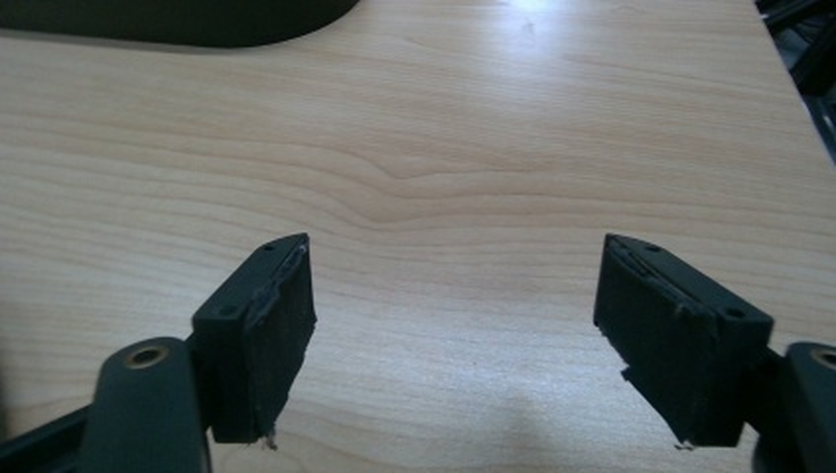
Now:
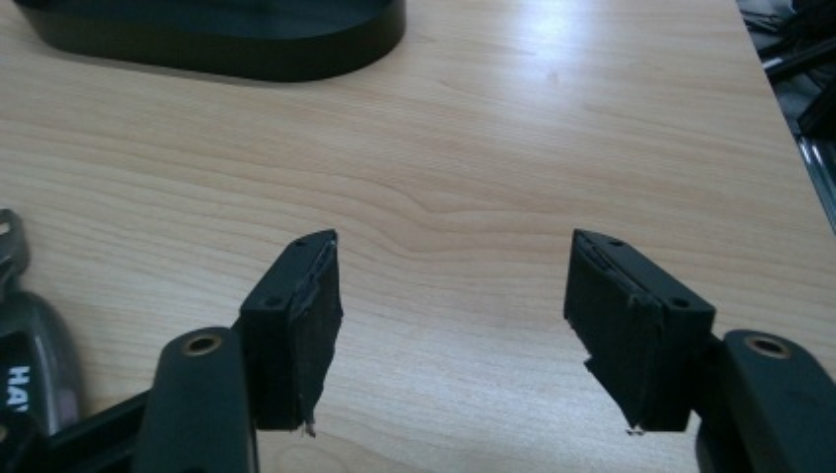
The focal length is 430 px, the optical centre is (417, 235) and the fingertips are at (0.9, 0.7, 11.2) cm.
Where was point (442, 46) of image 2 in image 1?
[407, 1]
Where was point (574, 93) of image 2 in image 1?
[552, 43]
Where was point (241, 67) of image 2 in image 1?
[185, 33]
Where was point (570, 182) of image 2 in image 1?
[549, 137]
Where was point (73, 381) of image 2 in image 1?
out of view
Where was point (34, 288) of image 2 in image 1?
out of view
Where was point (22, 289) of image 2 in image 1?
out of view
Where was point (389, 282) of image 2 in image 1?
[350, 257]
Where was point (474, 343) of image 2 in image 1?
[446, 319]
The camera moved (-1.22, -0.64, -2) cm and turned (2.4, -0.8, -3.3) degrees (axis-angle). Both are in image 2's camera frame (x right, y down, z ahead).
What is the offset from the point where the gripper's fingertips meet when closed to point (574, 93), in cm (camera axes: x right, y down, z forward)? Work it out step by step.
Same point in image 1: (552, 43)
Lens distortion: small
With the camera's turn undone = (552, 43) rotated by (-2.4, 0.8, 3.3) degrees = (566, 71)
Disparity in y = 71 - 93 = -22 px
Pixels from centre = 71 - 235 = -164 px
Depth = (focal length * move down - pixels from centre * move ahead) / disparity = (430 * (-0.64) - (-164) * (-2)) / (-22) = (-275.2 - 328) / (-22) = -603.2 / (-22) = 27.4 cm
Right of the camera = (x - centre x) * depth / focal length = (574 - 417) * 27.4 / 430 = 10.0 cm
Down from the camera = (y - centre y) * depth / focal length = (93 - 235) * 27.4 / 430 = -9.0 cm
From the fingertips = (right, down, depth) - fingertips = (10.0, -9.0, 27.4) - (0.9, 0.7, 11.2) = (9.1, -9.7, 16.2) cm
Between the fingers? no
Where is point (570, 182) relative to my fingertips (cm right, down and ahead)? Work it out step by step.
Same point in image 1: (549, 137)
Lens distortion: small
With the camera's turn undone = (549, 137) rotated by (-2.4, 0.8, 3.3) degrees = (559, 163)
Disparity in y = 163 - 182 = -19 px
Pixels from centre = 163 - 235 = -72 px
Depth = (focal length * move down - pixels from centre * move ahead) / disparity = (430 * (-0.64) - (-72) * (-2)) / (-19) = (-275.2 - 144) / (-19) = -419.2 / (-19) = 22.1 cm
Right of the camera = (x - centre x) * depth / focal length = (570 - 417) * 22.1 / 430 = 7.9 cm
Down from the camera = (y - centre y) * depth / focal length = (182 - 235) * 22.1 / 430 = -2.7 cm
From the fingertips = (right, down, depth) - fingertips = (7.9, -2.7, 22.1) - (0.9, 0.7, 11.2) = (7.0, -3.4, 10.9) cm
Between the fingers? no
